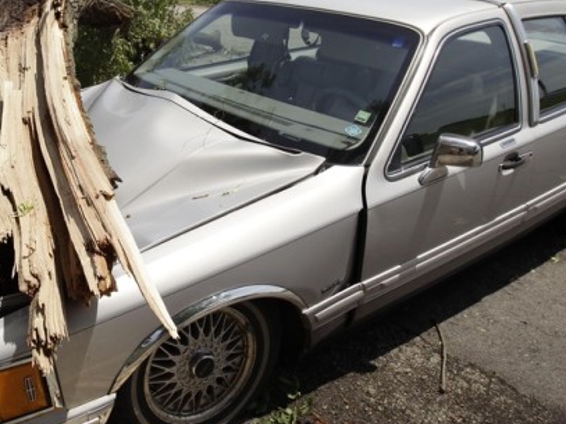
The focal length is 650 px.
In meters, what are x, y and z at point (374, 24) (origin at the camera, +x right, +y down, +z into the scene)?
(0.45, -0.94, 3.33)

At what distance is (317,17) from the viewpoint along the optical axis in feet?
11.4

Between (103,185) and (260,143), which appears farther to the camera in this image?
(260,143)

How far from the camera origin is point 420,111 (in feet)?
10.4

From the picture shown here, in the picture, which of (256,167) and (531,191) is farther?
(531,191)

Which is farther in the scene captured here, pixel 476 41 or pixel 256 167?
pixel 476 41

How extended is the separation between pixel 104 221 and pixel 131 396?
71 centimetres

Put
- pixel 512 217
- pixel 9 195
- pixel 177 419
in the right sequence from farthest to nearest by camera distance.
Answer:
pixel 512 217 → pixel 177 419 → pixel 9 195

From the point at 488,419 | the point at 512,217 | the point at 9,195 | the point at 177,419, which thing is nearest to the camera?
the point at 9,195

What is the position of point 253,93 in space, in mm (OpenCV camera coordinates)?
(-156, -615, 3368)

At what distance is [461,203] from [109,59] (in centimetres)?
418

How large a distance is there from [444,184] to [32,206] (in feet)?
6.49

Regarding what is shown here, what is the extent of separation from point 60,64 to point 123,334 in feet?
4.89

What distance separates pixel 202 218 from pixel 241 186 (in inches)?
11.1

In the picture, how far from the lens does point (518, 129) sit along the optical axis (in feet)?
12.3

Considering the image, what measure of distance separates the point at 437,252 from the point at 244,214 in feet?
4.18

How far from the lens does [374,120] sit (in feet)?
9.99

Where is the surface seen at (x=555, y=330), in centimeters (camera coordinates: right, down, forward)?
(156, 69, 405)

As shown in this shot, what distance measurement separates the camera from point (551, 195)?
426 centimetres

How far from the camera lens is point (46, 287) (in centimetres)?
202

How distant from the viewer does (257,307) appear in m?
2.74

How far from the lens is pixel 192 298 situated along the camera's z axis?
2.40 m

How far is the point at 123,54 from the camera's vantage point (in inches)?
258
